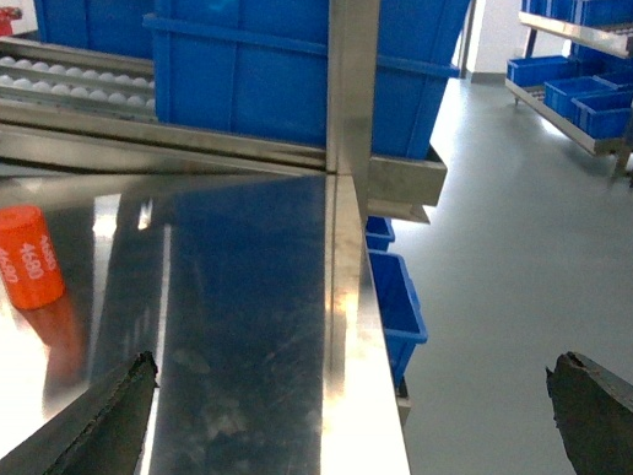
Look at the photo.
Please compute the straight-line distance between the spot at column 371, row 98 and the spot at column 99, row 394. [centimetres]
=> ~65.4 centimetres
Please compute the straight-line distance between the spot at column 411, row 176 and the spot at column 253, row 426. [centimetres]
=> ~56.4 centimetres
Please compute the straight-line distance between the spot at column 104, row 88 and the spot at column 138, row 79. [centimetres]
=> ~12.2 centimetres
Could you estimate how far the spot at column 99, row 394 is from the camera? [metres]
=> ~0.084 metres
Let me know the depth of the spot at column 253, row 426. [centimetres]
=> ~32.6 centimetres
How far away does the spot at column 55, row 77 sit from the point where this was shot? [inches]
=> ~40.5 inches
